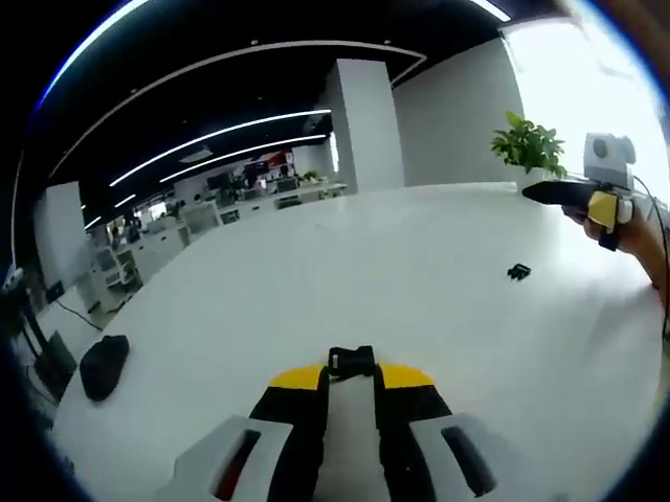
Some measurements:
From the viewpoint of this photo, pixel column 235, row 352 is 16.5 centimetres away.
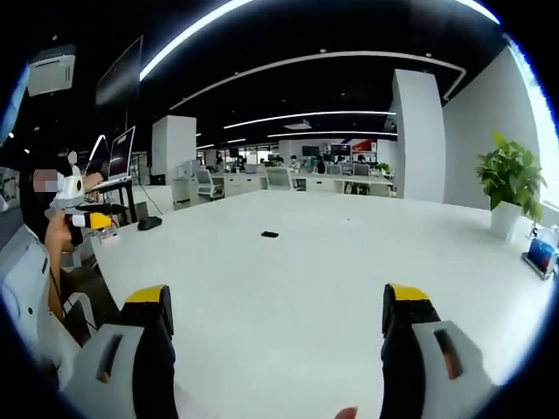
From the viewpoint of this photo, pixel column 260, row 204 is 87.7 centimetres away.
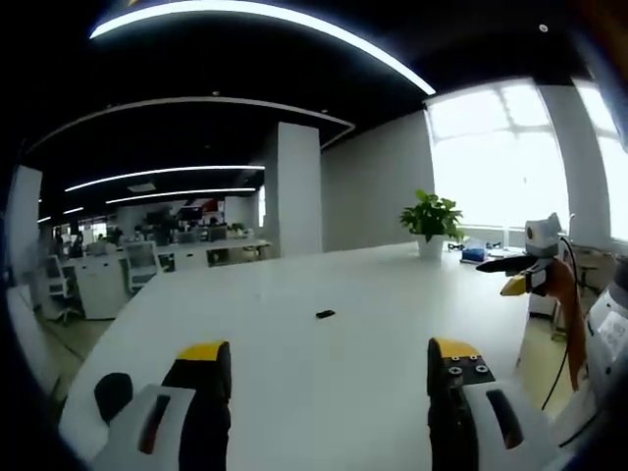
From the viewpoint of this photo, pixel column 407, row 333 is 34.9 centimetres away.
